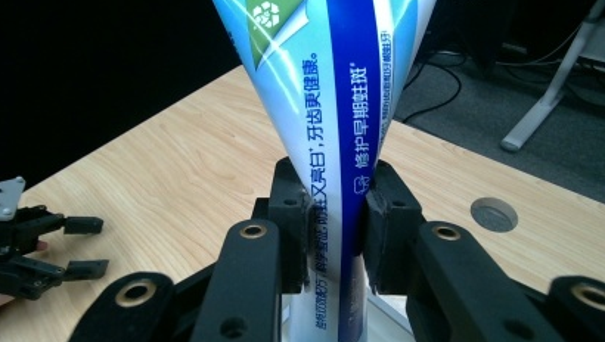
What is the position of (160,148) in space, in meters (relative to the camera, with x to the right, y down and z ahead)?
(-0.234, -0.038, 0.528)

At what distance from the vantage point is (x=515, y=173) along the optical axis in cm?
40.1

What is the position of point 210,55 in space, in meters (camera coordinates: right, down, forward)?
(-0.243, -0.306, 0.845)

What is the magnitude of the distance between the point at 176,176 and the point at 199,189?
0.173ft

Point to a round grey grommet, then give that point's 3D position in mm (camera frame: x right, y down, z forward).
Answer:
[495,214], at (229, 52, 378)

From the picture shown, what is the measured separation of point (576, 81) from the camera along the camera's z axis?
1.474m

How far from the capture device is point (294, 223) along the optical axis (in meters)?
0.077

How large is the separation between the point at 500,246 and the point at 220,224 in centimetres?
32.2

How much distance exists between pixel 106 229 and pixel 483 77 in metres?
1.719

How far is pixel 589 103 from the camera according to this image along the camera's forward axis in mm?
1369

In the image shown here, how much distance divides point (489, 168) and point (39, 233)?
55.2cm

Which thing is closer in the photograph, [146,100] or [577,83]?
[146,100]

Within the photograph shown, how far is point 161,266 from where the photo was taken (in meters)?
0.377

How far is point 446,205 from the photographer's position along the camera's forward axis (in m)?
0.382

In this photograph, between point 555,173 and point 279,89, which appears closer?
point 279,89

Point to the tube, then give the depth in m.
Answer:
(340, 127), 0.078 m

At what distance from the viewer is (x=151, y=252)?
1.284 feet

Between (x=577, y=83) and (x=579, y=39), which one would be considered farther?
(x=577, y=83)

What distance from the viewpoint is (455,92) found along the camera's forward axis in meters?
1.526
